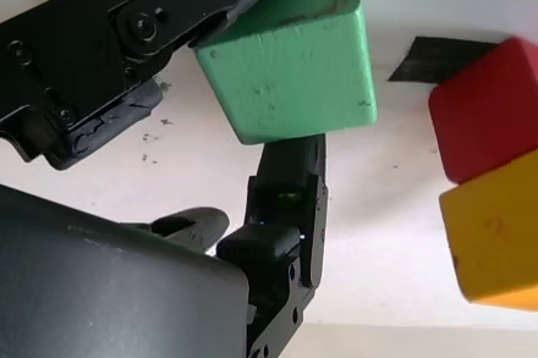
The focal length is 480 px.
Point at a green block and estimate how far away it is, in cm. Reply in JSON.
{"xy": [300, 37], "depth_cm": 11.3}
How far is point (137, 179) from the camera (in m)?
0.300
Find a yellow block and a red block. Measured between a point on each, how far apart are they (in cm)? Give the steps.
Yellow block: pixel (517, 222), depth ~ 17.2 cm
Red block: pixel (520, 100), depth ~ 17.8 cm
Difference in the image plane ~ 4.5 cm
Depth difference = 17.8 - 17.2 = 0.6 cm
Straight-line distance = sqrt(difference in the image plane**2 + depth difference**2) = sqrt(4.5**2 + 0.6**2) = 4.5 cm
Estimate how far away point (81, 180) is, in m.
0.302
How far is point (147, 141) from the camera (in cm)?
26.2
